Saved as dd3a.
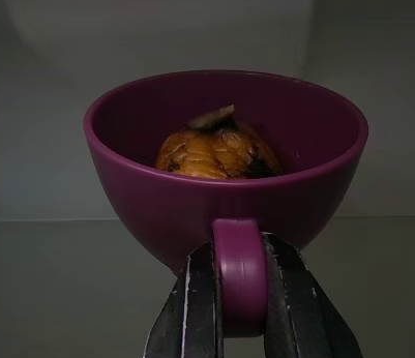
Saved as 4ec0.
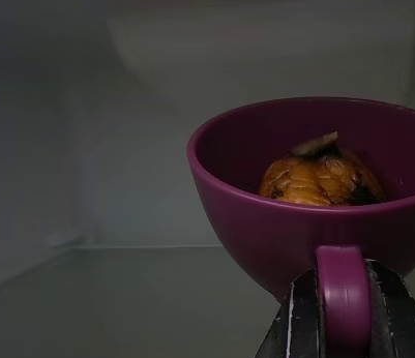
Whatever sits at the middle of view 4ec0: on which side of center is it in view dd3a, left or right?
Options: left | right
left
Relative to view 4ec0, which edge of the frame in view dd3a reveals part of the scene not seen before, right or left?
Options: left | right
right
